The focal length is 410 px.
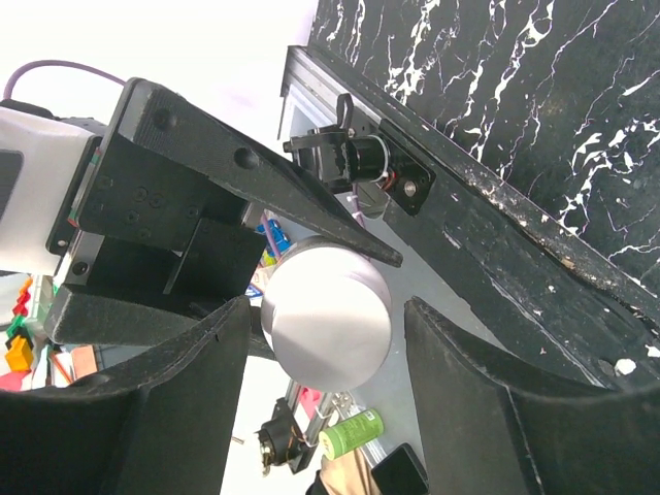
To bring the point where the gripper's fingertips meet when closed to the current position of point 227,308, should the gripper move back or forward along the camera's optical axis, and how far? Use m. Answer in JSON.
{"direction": "back", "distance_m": 0.021}

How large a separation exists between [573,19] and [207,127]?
1.152 ft

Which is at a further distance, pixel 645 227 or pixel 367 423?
pixel 367 423

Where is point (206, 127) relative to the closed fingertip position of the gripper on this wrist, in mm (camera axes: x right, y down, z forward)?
(-45, -66, 3)

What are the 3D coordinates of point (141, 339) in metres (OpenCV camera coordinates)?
(-0.077, 0.036, 0.164)

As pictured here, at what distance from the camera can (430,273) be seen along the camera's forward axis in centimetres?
54.7

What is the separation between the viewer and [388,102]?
552 mm

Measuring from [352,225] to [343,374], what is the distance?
6.6 centimetres

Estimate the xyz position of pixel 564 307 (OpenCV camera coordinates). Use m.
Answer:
(0.234, 0.056, 0.400)

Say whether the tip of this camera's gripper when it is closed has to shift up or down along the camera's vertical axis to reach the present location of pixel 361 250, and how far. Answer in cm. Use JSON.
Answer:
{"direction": "up", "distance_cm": 2.0}

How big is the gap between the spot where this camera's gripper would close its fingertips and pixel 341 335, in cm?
2.1

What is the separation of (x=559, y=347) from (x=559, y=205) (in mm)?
144

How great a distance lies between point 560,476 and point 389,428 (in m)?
0.715

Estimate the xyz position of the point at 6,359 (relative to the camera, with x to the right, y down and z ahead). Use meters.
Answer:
(-1.876, 0.624, 2.316)

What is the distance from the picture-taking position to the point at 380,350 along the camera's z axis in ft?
0.429

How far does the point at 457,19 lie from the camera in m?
0.436

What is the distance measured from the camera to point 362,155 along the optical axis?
533 mm

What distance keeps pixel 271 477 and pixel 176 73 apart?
0.975 m

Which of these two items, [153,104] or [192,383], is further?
[153,104]

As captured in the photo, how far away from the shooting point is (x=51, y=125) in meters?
0.147

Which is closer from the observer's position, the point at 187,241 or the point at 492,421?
the point at 492,421

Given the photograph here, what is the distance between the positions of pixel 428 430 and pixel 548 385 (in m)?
0.050

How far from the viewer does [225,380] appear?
0.111 meters

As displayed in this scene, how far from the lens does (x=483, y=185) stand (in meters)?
0.452

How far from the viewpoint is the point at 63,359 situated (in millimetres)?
2294

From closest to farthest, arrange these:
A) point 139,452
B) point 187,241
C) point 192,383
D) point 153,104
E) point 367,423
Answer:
point 139,452 < point 192,383 < point 153,104 < point 187,241 < point 367,423

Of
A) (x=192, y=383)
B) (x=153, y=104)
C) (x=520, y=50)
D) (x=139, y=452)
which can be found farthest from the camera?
(x=520, y=50)
